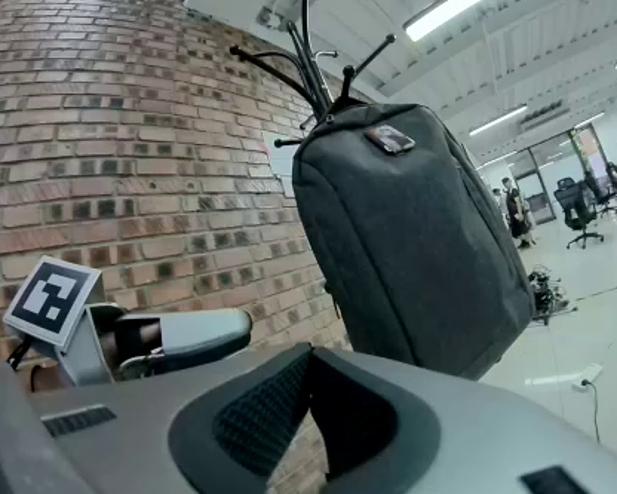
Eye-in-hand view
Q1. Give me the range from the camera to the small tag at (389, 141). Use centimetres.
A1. 26.6 centimetres

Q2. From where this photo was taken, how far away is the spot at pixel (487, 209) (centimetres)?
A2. 26.1 centimetres

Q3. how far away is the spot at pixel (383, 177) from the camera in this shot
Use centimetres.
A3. 24.0 centimetres

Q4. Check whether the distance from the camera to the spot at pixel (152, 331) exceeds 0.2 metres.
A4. No

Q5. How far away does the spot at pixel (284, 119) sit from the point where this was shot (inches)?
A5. 38.6 inches

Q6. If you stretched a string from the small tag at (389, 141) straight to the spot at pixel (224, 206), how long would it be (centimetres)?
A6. 57.2 centimetres

